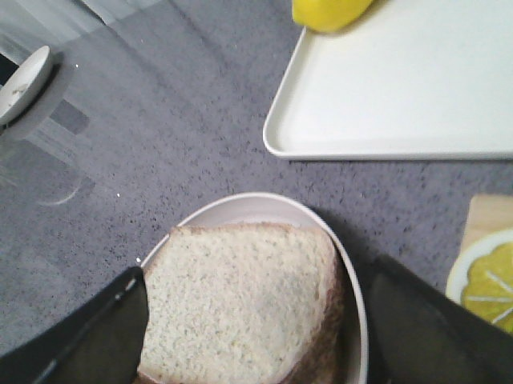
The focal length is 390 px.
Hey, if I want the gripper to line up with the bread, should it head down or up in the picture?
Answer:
down
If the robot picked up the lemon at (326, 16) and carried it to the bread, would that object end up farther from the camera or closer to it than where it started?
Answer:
closer
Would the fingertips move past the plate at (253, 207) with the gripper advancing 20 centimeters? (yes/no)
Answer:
yes
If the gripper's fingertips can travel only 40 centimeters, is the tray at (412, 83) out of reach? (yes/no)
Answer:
no
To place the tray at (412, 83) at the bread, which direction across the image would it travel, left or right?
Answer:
left
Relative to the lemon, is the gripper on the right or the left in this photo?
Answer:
left
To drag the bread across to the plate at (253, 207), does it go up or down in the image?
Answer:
up
